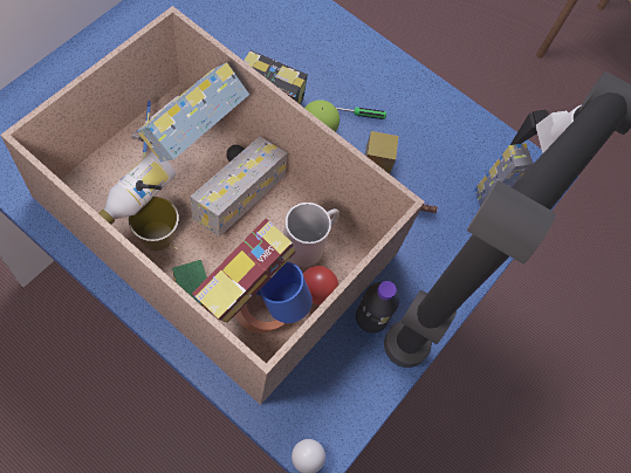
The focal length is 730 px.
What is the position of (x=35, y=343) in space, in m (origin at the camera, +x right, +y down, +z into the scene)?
(-0.800, 0.306, 2.060)

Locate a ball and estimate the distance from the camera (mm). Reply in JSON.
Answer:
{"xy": [308, 457], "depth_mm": 1197}

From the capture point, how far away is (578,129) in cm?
90.7

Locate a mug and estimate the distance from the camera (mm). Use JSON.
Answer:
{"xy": [285, 289], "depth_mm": 1296}

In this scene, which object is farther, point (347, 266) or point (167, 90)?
point (167, 90)

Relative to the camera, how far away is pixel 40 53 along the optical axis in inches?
59.74

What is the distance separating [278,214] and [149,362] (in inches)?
33.66

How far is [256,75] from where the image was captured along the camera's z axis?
1.308 m

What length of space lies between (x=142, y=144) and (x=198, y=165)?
0.124 meters

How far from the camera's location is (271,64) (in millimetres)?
1486

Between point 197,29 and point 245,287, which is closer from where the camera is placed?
point 245,287

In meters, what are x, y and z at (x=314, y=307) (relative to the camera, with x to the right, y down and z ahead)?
(-0.002, 0.133, 1.364)

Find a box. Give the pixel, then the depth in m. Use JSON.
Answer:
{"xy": [245, 272], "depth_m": 1.129}

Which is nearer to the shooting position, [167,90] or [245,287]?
[245,287]

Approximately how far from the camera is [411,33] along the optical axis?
8.850 ft

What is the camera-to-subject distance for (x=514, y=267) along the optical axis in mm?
2334

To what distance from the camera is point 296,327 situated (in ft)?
4.409

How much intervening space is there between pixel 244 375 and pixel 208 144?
0.519 metres

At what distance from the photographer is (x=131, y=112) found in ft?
4.815

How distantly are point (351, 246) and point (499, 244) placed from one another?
2.209ft
